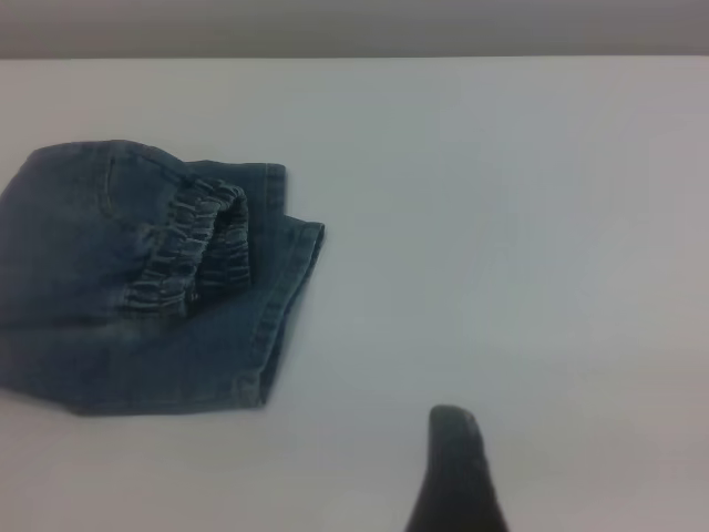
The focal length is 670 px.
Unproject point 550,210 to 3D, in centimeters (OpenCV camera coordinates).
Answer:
(17.1, -5.3, 57.4)

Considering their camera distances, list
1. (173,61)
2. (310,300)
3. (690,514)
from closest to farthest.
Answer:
1. (690,514)
2. (310,300)
3. (173,61)

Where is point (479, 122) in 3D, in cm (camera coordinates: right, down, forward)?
(12.7, -14.6, 65.8)

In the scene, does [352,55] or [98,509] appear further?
[352,55]

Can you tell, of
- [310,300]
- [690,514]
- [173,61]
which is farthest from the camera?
[173,61]

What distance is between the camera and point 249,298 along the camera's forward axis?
531 mm

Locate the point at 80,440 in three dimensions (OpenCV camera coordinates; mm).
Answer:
(-190, 120, 482)

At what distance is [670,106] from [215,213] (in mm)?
437

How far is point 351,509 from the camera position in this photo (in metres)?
0.43

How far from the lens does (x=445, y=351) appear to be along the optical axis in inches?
19.56

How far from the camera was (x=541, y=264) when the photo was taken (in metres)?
0.54

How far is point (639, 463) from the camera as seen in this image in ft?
1.41

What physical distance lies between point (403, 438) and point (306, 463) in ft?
0.22

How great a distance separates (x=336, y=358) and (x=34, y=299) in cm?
25.3

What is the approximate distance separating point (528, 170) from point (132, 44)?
0.50m

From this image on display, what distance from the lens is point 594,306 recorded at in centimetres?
50.8

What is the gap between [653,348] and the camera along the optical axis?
48.1cm

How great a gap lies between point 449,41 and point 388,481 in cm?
52.3

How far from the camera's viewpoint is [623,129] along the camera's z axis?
24.79 inches

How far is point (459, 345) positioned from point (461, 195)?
0.514 ft

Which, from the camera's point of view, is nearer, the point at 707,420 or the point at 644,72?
the point at 707,420

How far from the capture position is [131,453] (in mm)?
472

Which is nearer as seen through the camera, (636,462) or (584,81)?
(636,462)
